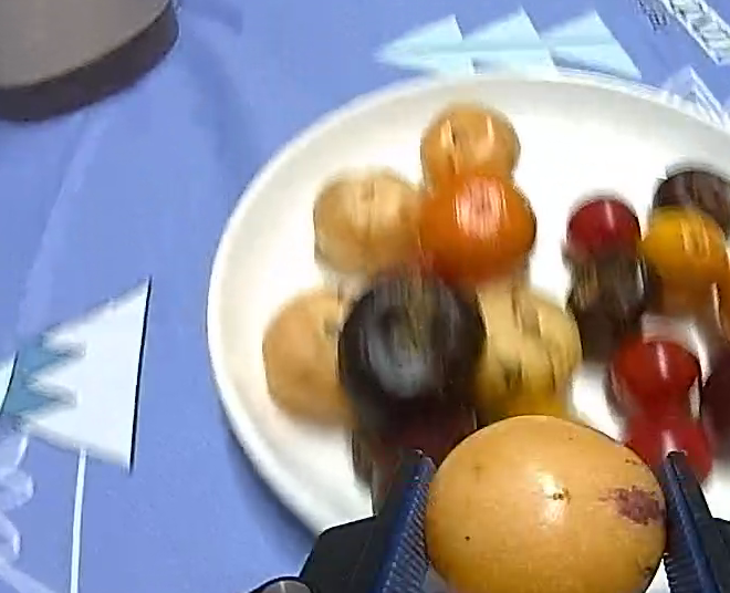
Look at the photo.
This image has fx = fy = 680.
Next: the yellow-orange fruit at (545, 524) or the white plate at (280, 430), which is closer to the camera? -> the yellow-orange fruit
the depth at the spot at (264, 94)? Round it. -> 0.40 m
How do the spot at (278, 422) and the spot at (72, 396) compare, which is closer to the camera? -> the spot at (278, 422)
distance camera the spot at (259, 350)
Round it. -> 0.25 m
